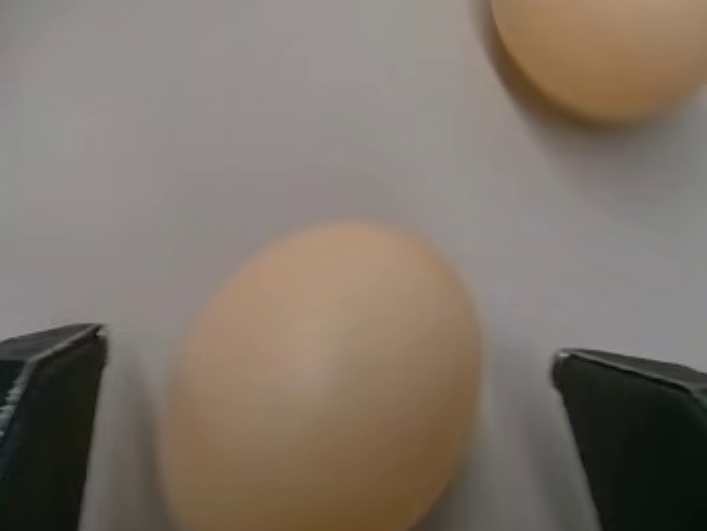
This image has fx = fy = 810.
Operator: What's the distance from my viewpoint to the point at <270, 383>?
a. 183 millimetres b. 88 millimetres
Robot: b
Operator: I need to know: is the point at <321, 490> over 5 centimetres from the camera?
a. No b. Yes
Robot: b
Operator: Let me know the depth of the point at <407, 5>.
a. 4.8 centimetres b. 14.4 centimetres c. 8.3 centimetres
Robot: b
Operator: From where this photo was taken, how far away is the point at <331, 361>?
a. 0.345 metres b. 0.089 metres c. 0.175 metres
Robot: b
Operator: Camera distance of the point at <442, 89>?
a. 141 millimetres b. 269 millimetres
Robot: a
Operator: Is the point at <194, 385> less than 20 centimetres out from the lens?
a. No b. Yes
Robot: b
